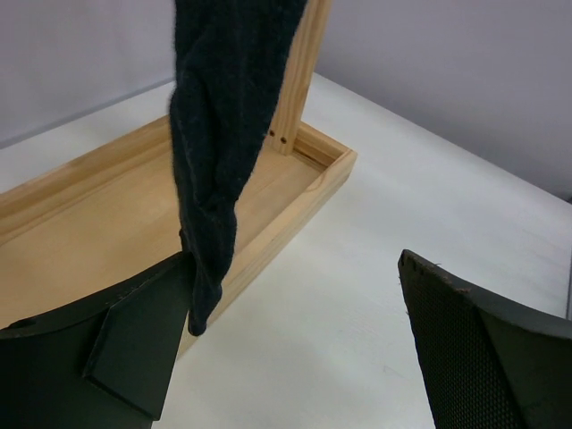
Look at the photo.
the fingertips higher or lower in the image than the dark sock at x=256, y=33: Lower
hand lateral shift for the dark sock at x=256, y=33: Left: 0.9 cm
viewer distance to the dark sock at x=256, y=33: 7.9 cm
